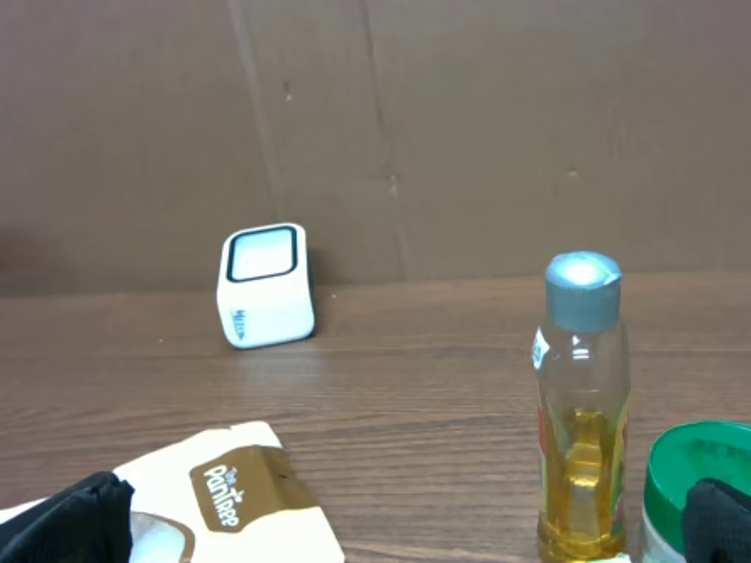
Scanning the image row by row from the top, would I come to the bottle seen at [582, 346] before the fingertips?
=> Yes
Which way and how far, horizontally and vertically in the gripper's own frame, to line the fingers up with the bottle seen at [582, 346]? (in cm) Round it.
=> Right by 7cm; down by 4cm
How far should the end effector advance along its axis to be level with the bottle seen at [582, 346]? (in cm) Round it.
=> 13cm
